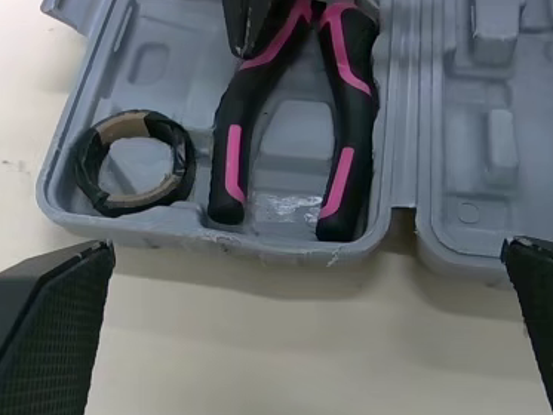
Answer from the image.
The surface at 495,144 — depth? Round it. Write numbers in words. eight inches
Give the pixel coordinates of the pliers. 349,89
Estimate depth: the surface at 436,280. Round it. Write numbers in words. eight inches
